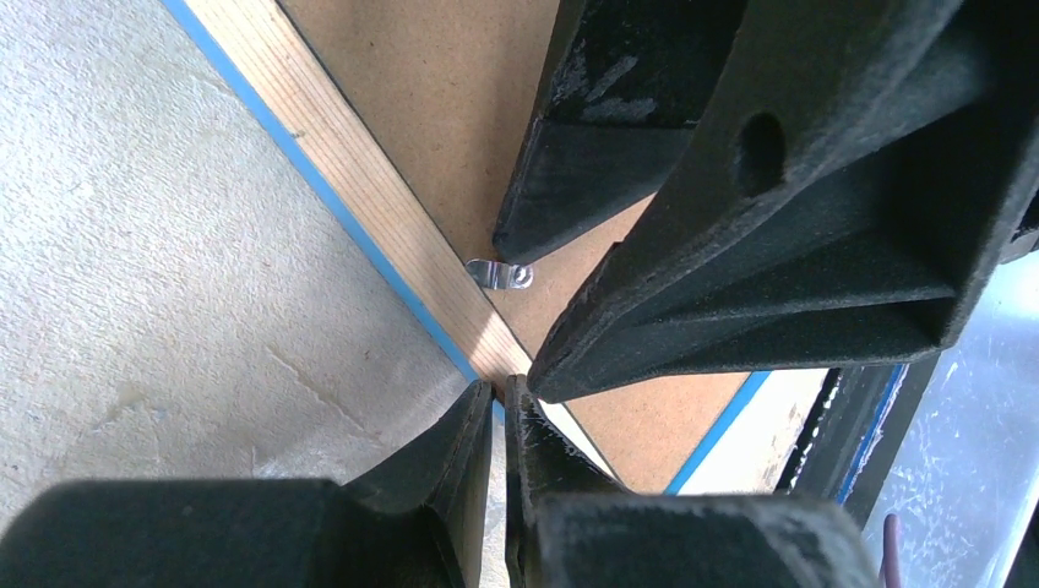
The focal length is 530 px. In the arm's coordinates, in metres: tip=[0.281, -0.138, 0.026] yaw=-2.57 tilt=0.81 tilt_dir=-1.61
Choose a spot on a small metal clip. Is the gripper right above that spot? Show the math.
Small metal clip: at (499, 276)
Spot straight below the gripper: (472, 370)
Offset right in the picture ≈ 0.003 m
Offset up in the picture ≈ 0.031 m
Picture right, in the arm's axes = (cos(yaw), sin(yaw)) = (cos(-2.57), sin(-2.57)) = (-0.841, -0.541)
Picture up, in the arm's axes = (-sin(yaw), cos(yaw)) = (0.541, -0.841)
Move = offset right × picture right + offset up × picture up = 0.003 × (-0.841, -0.541) + 0.031 × (0.541, -0.841) = (0.014, -0.028) m
New position = tip + move = (0.281, -0.138) + (0.014, -0.028) = (0.295, -0.166) m
Distance to move = √(0.014² + (-0.028)²) = 0.031 m
Lined up (within 0.02 m)? 0.031 ≥ 0.02, so no
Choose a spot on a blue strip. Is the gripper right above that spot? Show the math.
Blue strip: at (748, 385)
Spot straight below the gripper: (472, 370)
Offset right in the picture ≈ 0.130 m
Offset up in the picture ≈ -0.028 m
Picture right, in the arm's axes = (cos(yaw), sin(yaw)) = (cos(-2.57), sin(-2.57)) = (-0.841, -0.541)
Picture up, in the arm's axes = (-sin(yaw), cos(yaw)) = (0.541, -0.841)
Move = offset right × picture right + offset up × picture up = 0.130 × (-0.841, -0.541) + (-0.028) × (0.541, -0.841) = (-0.124, -0.047) m
New position = tip + move = (0.281, -0.138) + (-0.124, -0.047) = (0.157, -0.185) m
Distance to move = √((-0.124)² + (-0.047)²) = 0.133 m
Lined up (within 0.02 m)? 0.133 ≥ 0.02, so no
